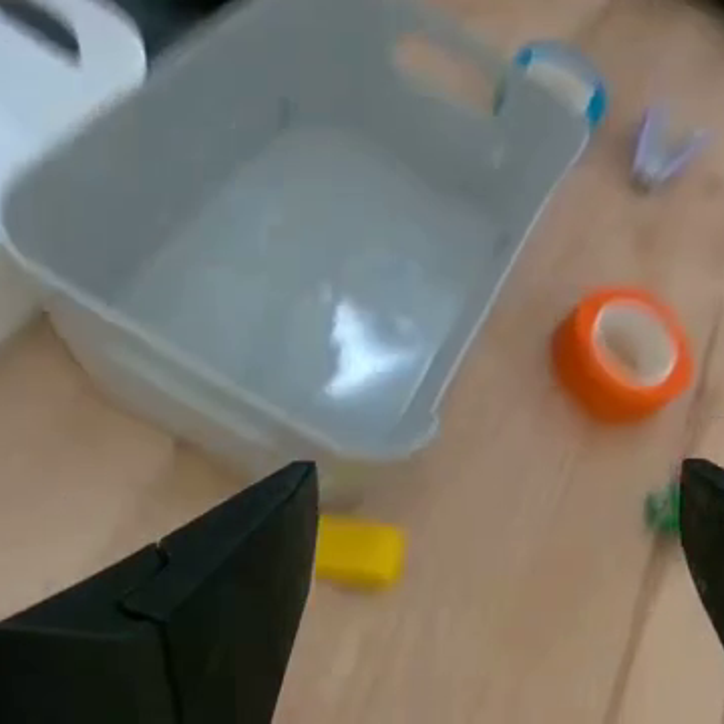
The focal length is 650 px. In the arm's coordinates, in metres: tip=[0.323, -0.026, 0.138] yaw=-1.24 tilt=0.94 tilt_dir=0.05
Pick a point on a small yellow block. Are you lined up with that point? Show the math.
Small yellow block: at (358, 544)
Going straight down, the gripper lands at: (318, 622)
Offset right in the picture ≈ 0.007 m
Offset up in the picture ≈ 0.023 m
Picture right, in the arm's axes = (cos(yaw), sin(yaw)) = (cos(-1.24), sin(-1.24)) = (0.325, -0.946)
Picture up, in the arm's axes = (-sin(yaw), cos(yaw)) = (0.946, 0.325)
Move = offset right × picture right + offset up × picture up = 0.007 × (0.325, -0.946) + 0.023 × (0.946, 0.325) = (0.024, 0.001) m
New position = tip + move = (0.323, -0.026) + (0.024, 0.001) = (0.347, -0.025) m
Distance to move = √(0.024² + 0.001²) = 0.024 m
Lined up (within 0.02 m)? 0.024 ≥ 0.02, so no
